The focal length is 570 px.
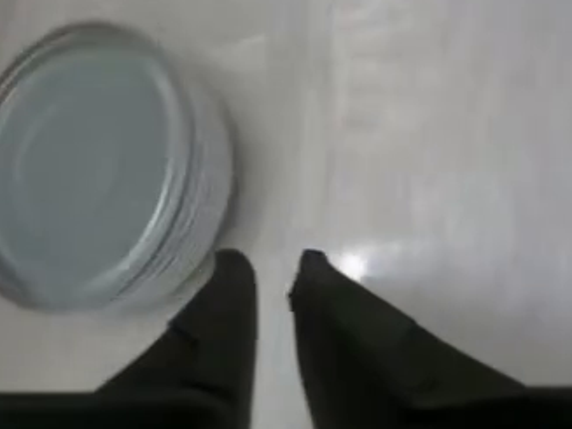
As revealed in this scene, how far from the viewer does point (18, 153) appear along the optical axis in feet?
0.562

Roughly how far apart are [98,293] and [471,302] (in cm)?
10.0

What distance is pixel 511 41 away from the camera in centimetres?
16.0

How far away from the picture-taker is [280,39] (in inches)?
7.25

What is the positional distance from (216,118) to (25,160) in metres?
0.062

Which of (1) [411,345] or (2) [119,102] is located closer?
(1) [411,345]

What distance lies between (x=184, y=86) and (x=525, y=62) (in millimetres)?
94

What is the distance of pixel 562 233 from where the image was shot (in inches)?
5.89

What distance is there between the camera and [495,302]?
152mm

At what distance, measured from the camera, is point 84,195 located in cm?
16.2

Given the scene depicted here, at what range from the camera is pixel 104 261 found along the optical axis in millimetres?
157

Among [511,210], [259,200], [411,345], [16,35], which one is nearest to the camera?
[411,345]

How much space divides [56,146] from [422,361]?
0.452ft

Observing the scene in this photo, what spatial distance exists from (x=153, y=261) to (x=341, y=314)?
91mm

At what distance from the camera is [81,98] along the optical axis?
0.168 m

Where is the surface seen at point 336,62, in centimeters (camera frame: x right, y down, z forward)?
(1.5, -4.7, 17.6)

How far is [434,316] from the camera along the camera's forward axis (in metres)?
0.157

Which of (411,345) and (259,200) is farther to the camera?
(259,200)

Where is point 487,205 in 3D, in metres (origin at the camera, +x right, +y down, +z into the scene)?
(0.052, -0.003, 0.156)

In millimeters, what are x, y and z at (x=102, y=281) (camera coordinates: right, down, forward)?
(-52, 19, 156)

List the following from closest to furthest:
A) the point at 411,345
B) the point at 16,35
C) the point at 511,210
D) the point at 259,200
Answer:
the point at 411,345 → the point at 511,210 → the point at 259,200 → the point at 16,35

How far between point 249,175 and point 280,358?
5.6cm

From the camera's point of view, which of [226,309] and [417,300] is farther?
[417,300]
